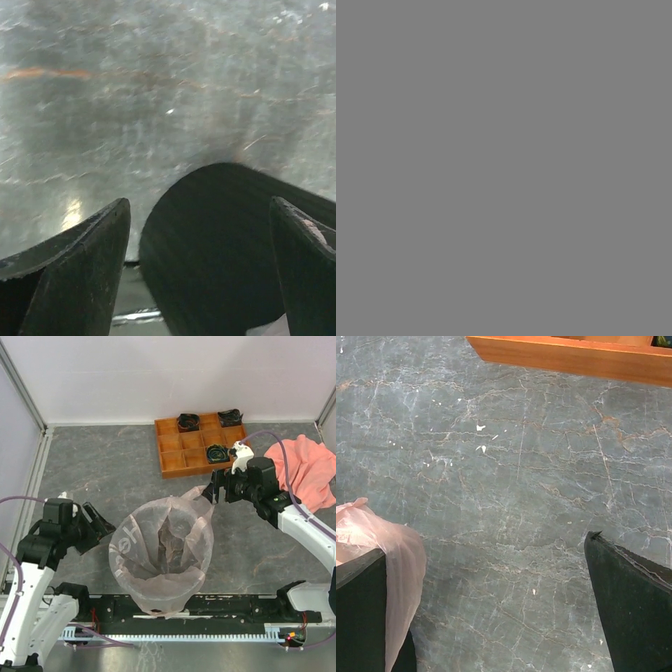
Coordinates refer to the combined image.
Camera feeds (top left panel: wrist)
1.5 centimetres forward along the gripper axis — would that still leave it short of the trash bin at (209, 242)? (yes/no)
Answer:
yes
